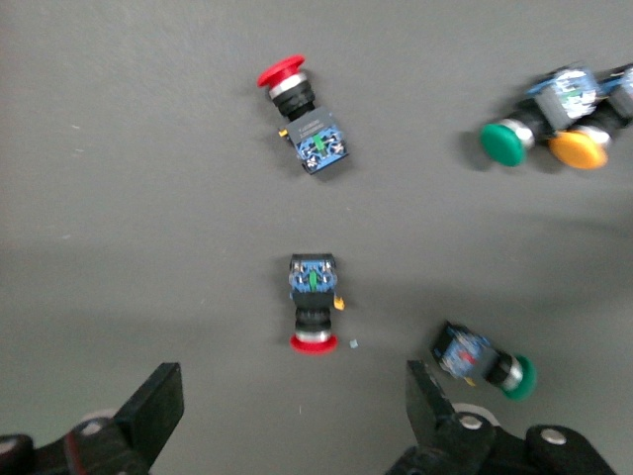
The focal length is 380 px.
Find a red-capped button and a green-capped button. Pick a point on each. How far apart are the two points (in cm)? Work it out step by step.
Red-capped button: pixel (314, 308), depth ≈ 30.1 cm
Green-capped button: pixel (504, 144), depth ≈ 28.7 cm
Difference across the image ≈ 19.1 cm
Depth difference = 30.1 - 28.7 = 1.4 cm
Straight-line distance = √(difference across the image² + depth difference²) = √(19.1² + 1.4²) = 19.2 cm
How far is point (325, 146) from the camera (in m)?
0.28
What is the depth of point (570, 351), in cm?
35.3
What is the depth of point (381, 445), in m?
0.36
